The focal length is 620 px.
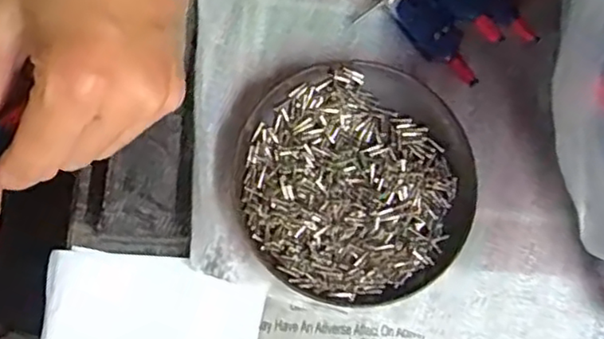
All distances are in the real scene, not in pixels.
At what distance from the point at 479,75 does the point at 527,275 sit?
4.29 inches

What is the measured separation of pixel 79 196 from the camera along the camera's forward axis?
0.297 meters

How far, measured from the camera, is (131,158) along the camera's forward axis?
0.291 metres

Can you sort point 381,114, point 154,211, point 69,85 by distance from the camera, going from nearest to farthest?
point 69,85
point 154,211
point 381,114

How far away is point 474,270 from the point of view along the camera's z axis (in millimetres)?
321

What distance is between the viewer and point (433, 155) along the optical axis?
1.036 ft

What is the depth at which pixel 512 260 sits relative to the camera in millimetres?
325

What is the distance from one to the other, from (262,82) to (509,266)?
0.160m

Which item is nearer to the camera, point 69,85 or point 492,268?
point 69,85

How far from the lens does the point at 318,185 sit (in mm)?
302

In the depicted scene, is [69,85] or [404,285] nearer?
[69,85]

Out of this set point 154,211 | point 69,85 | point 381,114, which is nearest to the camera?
point 69,85

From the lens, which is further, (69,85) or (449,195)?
(449,195)

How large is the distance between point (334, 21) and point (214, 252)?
0.453ft

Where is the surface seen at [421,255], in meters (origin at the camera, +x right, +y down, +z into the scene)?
(0.058, 0.042, 0.302)

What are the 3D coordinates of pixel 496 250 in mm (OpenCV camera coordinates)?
(102, 42, 325)

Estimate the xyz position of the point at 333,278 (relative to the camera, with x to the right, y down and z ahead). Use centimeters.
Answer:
(1.5, 5.2, 29.4)

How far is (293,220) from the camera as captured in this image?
0.972ft

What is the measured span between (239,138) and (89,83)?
0.368 feet

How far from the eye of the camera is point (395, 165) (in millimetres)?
315

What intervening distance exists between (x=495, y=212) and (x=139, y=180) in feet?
0.601

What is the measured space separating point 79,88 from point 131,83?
0.70 inches

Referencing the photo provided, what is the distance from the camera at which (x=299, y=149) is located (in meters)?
0.307
